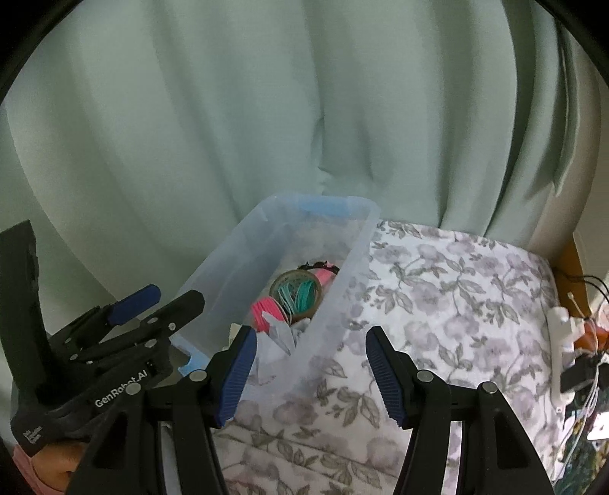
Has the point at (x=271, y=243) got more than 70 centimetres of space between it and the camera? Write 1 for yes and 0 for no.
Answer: 0
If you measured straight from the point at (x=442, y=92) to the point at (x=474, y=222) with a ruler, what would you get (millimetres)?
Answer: 266 millimetres
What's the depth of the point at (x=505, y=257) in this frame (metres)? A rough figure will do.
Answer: 0.36 metres
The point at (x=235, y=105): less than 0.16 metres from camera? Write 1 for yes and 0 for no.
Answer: 0
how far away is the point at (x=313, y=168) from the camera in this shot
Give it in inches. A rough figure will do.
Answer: 19 inches
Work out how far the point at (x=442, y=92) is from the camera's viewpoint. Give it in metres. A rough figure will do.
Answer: 0.25 metres
